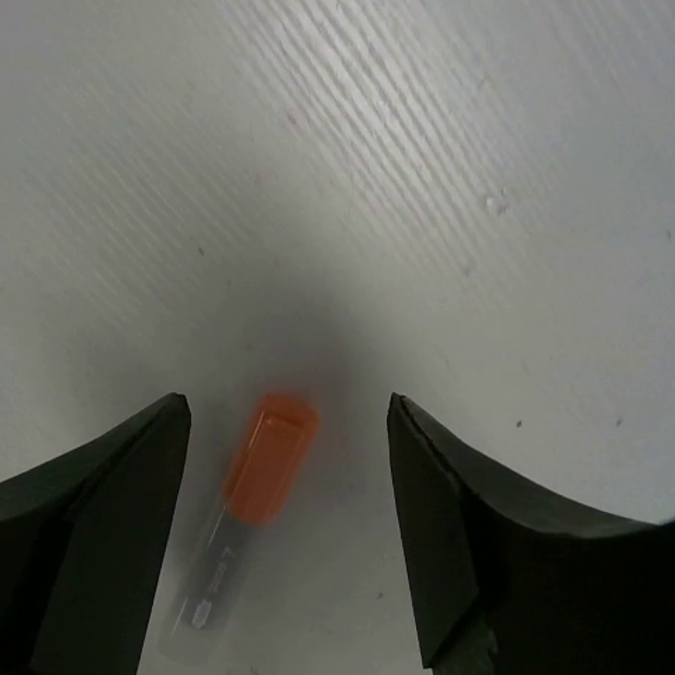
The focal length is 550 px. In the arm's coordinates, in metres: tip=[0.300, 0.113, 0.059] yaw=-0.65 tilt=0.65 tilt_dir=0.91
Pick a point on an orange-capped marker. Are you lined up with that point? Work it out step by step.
Orange-capped marker: pixel (280, 432)
Spot straight below the gripper: (293, 360)
Error right in the image ≈ -0.004 m
Error up in the image ≈ -0.022 m
Image right, in the arm's axes = (cos(yaw), sin(yaw)) = (cos(-0.65), sin(-0.65)) = (0.796, -0.605)
Image up, in the arm's axes = (-sin(yaw), cos(yaw)) = (0.605, 0.796)
Move = error right × image right + error up × image up = -0.004 × (0.796, -0.605) + (-0.022) × (0.605, 0.796) = (-0.016, -0.015) m
Target = tip + move = (0.300, 0.113) + (-0.016, -0.015) = (0.284, 0.098) m
Distance to move = √((-0.016)² + (-0.015)²) = 0.022 m
Lined up (within 0.02 m)? 0.022 ≥ 0.02, so no
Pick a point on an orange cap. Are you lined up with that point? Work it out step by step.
Orange cap: pixel (265, 467)
Spot straight below the gripper: (293, 360)
Error right in the image ≈ -0.009 m
Error up in the image ≈ -0.034 m
Image right, in the arm's axes = (cos(yaw), sin(yaw)) = (cos(-0.65), sin(-0.65)) = (0.796, -0.605)
Image up, in the arm's axes = (-sin(yaw), cos(yaw)) = (0.605, 0.796)
Move = error right × image right + error up × image up = -0.009 × (0.796, -0.605) + (-0.034) × (0.605, 0.796) = (-0.028, -0.022) m
Target = tip + move = (0.300, 0.113) + (-0.028, -0.022) = (0.272, 0.091) m
Distance to move = √((-0.028)² + (-0.022)²) = 0.036 m
Lined up (within 0.02 m)? 0.036 ≥ 0.02, so no
